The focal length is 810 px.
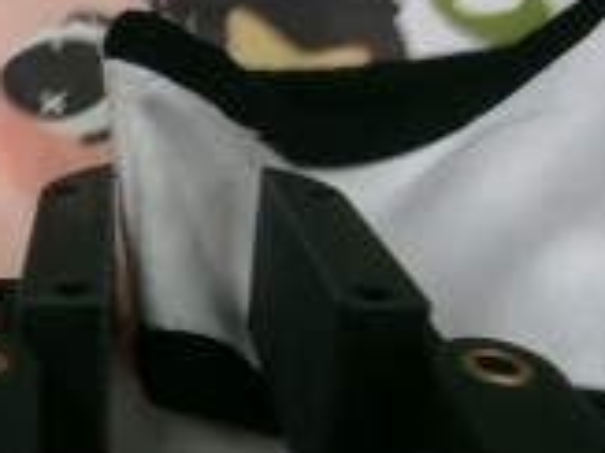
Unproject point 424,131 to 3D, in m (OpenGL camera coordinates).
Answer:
(0.017, 0.014, -0.126)

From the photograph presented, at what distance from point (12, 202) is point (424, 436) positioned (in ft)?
0.227

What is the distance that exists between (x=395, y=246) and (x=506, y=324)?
0.017 metres

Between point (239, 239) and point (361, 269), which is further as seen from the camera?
point (239, 239)

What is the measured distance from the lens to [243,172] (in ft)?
0.366

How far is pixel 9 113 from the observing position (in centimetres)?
12.0

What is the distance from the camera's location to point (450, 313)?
109 millimetres

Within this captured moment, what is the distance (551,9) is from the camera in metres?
0.168

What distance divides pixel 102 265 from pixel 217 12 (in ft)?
0.259

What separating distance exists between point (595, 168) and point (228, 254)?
0.059 metres

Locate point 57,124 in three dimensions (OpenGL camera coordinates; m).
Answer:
(-0.038, 0.016, -0.122)

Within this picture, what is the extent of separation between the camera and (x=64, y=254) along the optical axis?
0.077m

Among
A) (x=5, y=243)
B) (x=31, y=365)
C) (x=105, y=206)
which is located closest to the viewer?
(x=31, y=365)

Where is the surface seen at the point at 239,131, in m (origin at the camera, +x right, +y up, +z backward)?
(-0.009, 0.013, -0.115)

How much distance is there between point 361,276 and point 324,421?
0.045 ft

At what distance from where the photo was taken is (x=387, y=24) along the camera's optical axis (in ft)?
0.503

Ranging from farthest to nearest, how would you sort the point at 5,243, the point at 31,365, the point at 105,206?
the point at 5,243, the point at 105,206, the point at 31,365

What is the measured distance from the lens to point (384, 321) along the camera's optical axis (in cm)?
7.5

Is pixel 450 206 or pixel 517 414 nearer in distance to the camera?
pixel 517 414

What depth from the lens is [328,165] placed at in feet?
0.387

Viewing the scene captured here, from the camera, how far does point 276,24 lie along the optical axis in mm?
145

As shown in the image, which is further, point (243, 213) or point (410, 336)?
point (243, 213)
